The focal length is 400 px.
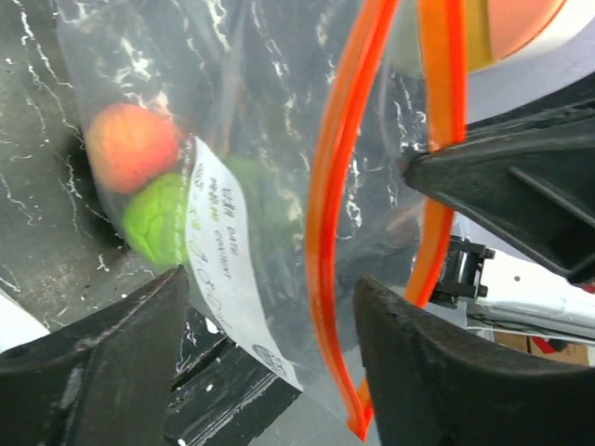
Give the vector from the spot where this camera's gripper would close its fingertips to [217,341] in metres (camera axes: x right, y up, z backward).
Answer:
(-0.072, -0.102, -0.261)

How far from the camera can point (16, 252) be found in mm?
281

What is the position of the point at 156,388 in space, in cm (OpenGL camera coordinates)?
(-3.9, -4.6, -10.8)

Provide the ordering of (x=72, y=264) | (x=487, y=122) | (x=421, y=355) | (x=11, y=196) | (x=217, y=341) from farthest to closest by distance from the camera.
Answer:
(x=217, y=341) > (x=72, y=264) > (x=11, y=196) > (x=487, y=122) > (x=421, y=355)

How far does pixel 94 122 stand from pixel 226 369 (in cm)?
27.4

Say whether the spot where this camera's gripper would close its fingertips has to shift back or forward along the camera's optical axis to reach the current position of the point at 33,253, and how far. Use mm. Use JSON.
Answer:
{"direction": "forward", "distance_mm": 140}

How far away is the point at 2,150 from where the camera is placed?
0.272 m

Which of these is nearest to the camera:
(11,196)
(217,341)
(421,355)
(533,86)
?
(421,355)

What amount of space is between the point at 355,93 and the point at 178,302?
87mm

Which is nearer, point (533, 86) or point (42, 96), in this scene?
point (42, 96)

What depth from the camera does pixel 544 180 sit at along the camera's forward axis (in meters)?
0.153

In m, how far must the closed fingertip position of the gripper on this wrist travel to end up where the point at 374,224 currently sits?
0.056

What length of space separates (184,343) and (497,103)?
1.986 feet

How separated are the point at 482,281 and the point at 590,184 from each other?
1.194 ft

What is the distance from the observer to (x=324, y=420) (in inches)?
21.04

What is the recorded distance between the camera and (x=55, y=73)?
0.293 metres

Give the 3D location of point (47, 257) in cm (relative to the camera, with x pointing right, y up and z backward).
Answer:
(-19.2, -2.7, -29.6)

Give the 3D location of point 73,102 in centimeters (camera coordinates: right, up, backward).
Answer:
(-17.5, 9.4, -30.4)

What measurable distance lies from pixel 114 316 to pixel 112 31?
1.019 feet

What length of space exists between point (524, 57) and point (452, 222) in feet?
1.279

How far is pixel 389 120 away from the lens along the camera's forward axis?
0.489ft

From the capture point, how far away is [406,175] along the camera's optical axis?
0.155m

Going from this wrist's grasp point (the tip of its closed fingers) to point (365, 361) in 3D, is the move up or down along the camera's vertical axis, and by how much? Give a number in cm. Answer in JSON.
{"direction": "down", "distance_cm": 2.4}

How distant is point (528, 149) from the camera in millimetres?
143

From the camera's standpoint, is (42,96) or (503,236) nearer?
(503,236)

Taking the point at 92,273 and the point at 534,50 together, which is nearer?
the point at 92,273

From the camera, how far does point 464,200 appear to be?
6.20 inches
